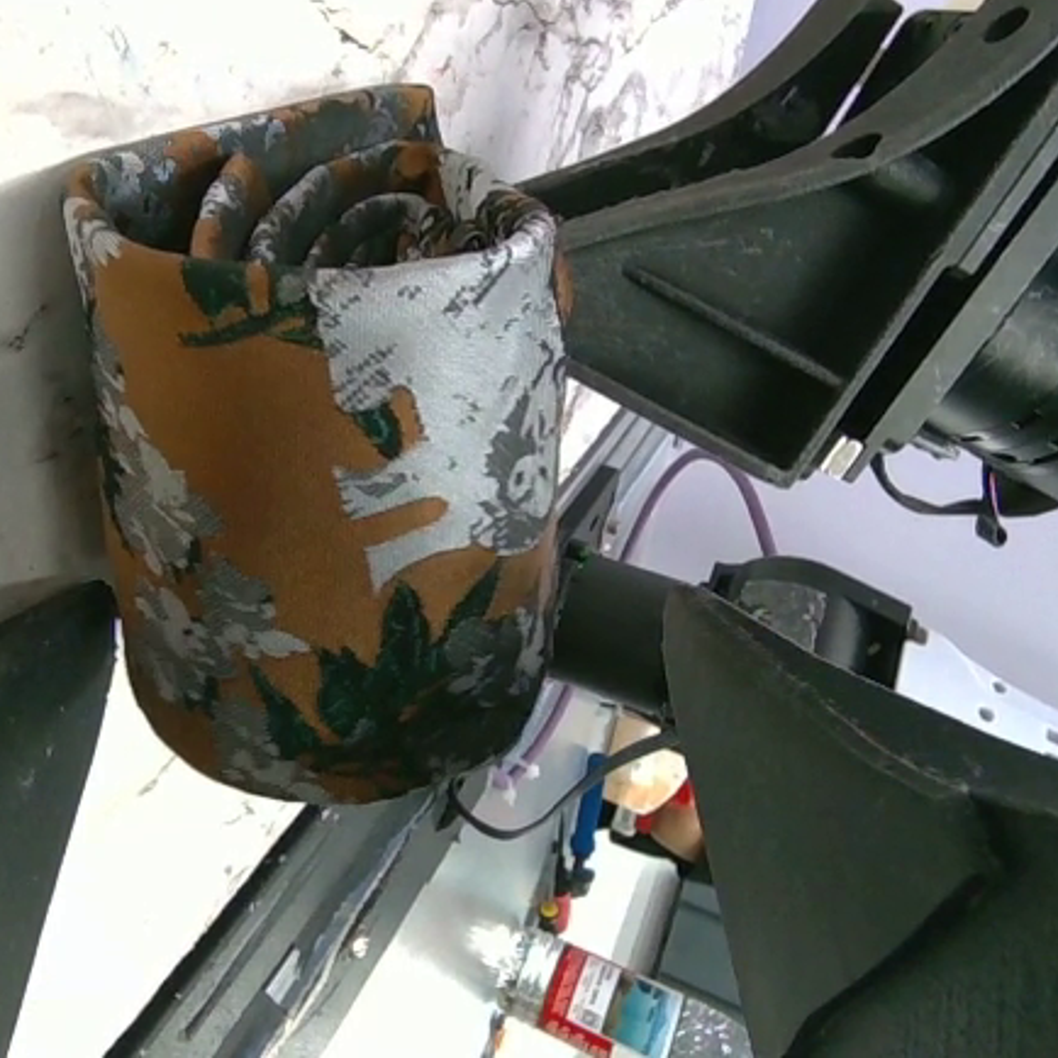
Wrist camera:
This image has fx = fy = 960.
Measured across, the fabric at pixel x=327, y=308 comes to 0.057 m.
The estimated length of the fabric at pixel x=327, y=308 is 0.104 m.
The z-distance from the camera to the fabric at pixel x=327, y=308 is 0.093 m.
